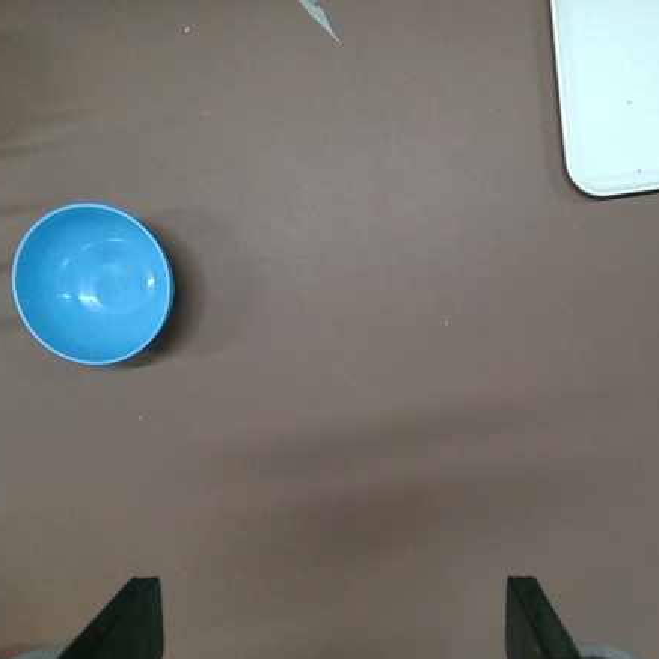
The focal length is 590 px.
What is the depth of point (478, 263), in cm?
53.3
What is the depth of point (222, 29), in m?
0.510
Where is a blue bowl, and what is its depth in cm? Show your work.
Position in the image: (91, 272)
Edges: (33, 225), (149, 342)
Span in pixels = sqrt((149 - 33)^2 + (342 - 225)^2) = 165 px
Real span: about 13.2 cm
Distance = focal length * real span / span in pixels = 590 * 13.2 / 165 = 47.2 cm
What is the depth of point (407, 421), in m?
0.552
